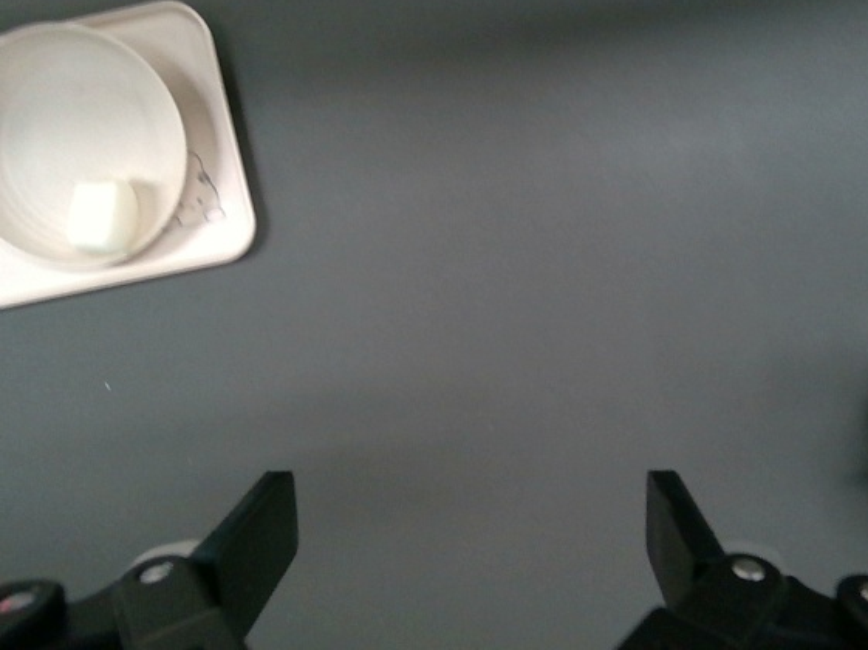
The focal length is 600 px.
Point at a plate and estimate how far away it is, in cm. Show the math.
Location: (87, 112)
Edge pixels: (93, 31), (93, 266)
Span in pixels = 266 − 31 = 235 px
Real span ≈ 20.4 cm
Distance from the camera = focal length × real span / span in pixels = 600 × 20.4 / 235 = 52.1 cm
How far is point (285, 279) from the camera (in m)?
0.533
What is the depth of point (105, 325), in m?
0.540
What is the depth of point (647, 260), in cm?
52.7
